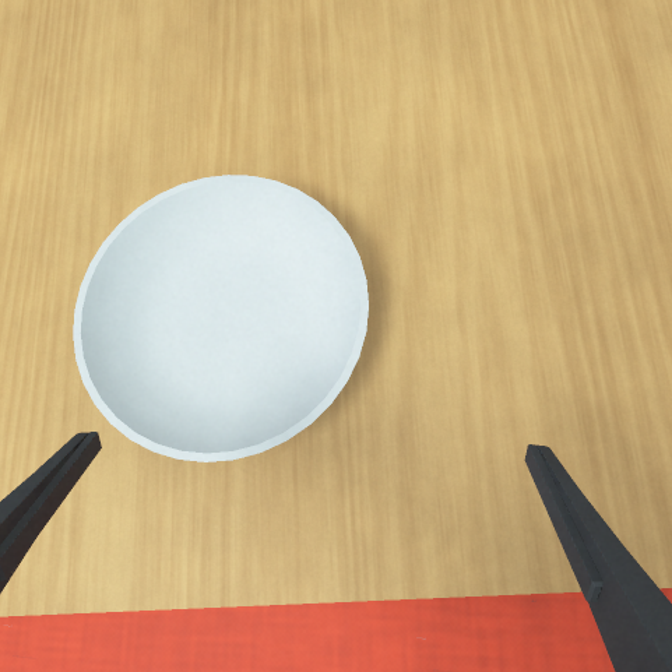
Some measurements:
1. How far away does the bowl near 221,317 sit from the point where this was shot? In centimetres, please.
20.9 centimetres
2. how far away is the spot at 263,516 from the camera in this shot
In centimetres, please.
18.9 centimetres
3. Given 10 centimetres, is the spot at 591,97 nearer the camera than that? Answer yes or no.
no
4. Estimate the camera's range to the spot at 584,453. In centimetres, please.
18.4 centimetres
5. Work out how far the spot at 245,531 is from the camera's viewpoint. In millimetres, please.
189 millimetres
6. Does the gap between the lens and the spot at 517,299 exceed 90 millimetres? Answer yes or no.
yes
